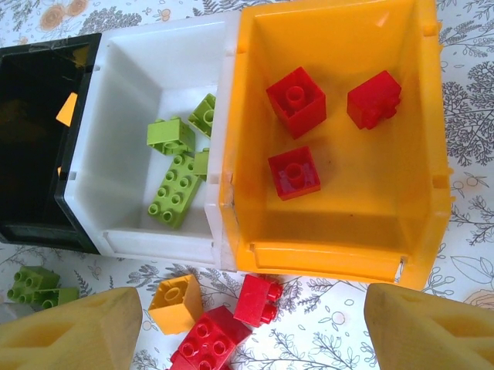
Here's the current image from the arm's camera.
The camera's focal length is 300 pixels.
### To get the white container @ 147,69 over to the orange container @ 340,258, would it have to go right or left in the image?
right

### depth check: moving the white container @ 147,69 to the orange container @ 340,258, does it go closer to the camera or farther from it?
closer

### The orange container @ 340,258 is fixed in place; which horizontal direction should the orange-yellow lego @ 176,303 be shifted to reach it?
right

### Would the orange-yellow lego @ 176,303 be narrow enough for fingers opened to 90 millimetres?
yes

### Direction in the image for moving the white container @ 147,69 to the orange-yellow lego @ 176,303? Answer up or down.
down

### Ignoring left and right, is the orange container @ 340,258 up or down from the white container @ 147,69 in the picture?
down

